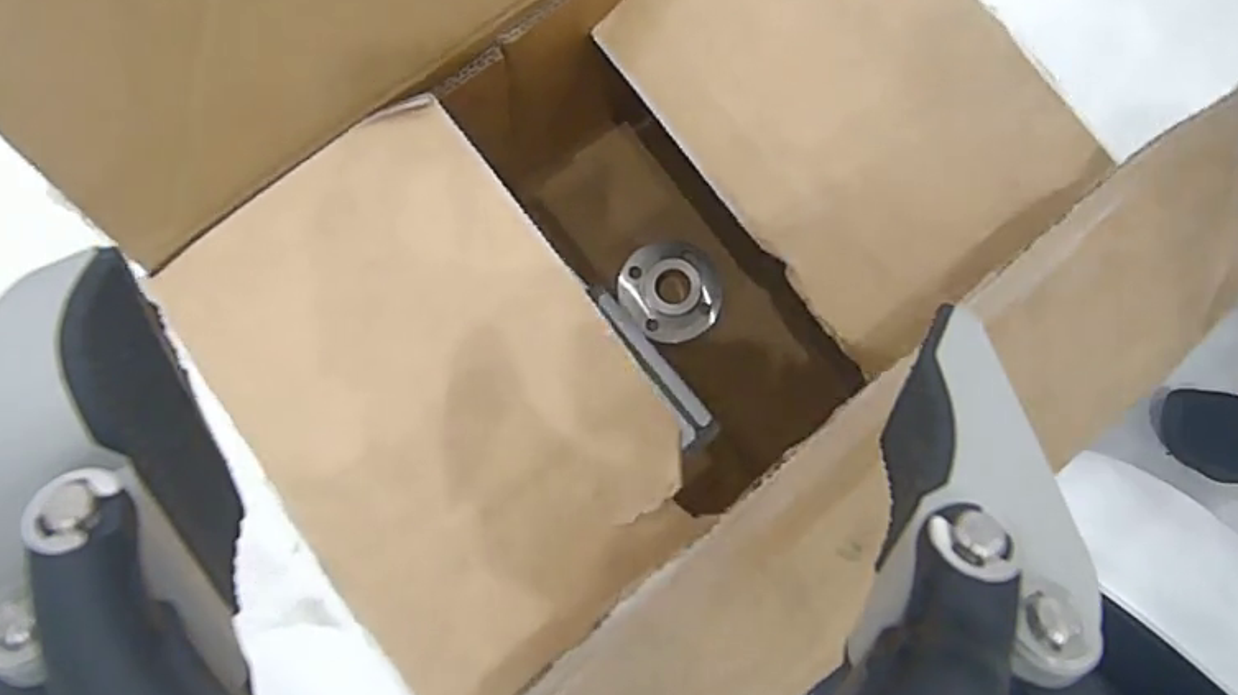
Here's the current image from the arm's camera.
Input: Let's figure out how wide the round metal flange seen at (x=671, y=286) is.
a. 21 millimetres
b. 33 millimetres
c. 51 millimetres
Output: c.
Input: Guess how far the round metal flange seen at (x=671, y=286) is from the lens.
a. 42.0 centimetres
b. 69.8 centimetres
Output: a.
